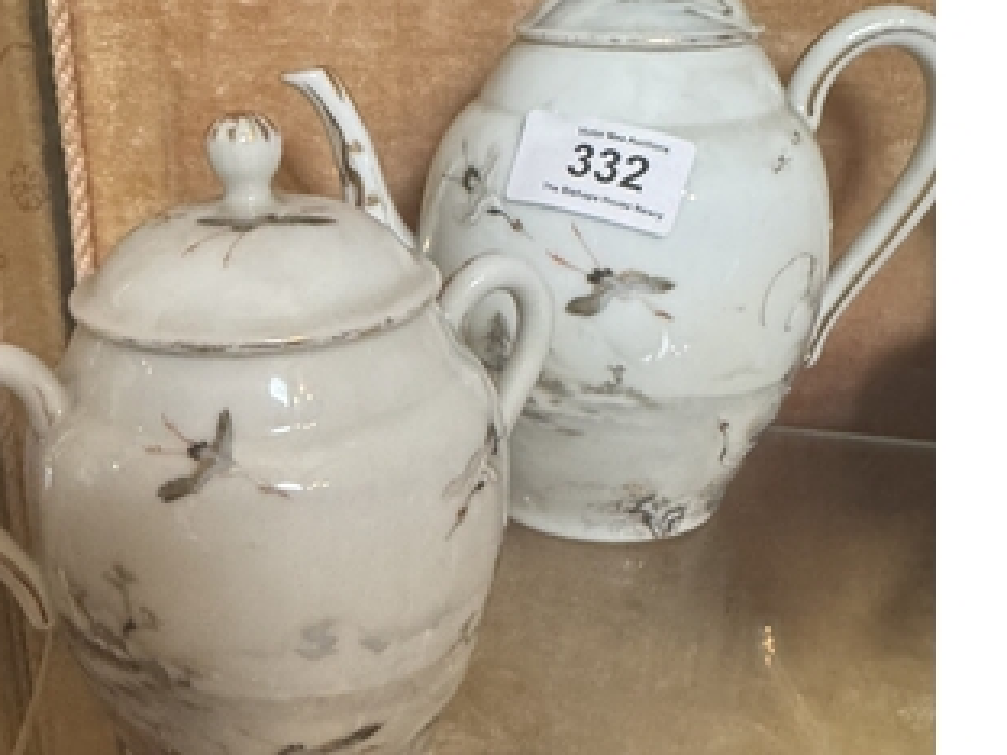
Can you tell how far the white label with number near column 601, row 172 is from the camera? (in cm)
Approx. 39.5 centimetres.

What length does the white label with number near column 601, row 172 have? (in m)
Approx. 0.037 metres.

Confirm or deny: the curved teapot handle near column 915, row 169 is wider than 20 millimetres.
Yes.

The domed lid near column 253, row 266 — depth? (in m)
Approx. 0.330 metres.

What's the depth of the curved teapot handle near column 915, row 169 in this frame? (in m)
Approx. 0.426 metres.

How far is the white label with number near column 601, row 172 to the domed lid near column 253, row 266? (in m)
Approx. 0.102 metres.

